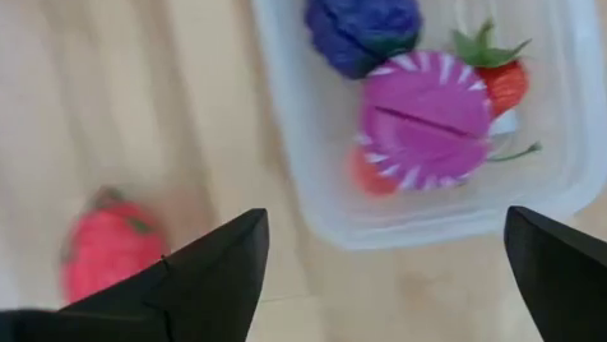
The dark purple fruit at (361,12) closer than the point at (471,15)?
yes
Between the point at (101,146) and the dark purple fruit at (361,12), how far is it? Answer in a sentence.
The dark purple fruit at (361,12) and the point at (101,146) sit about 171 millimetres from each other.
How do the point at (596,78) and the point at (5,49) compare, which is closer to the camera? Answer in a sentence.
Between the point at (5,49) and the point at (596,78), the nearer to the camera turns out to be the point at (596,78).
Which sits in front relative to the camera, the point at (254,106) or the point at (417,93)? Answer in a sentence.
When the point at (254,106) and the point at (417,93) are compared by distance to the camera, the closer is the point at (417,93).
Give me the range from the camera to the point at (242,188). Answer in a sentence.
The depth of the point at (242,188) is 233 millimetres.
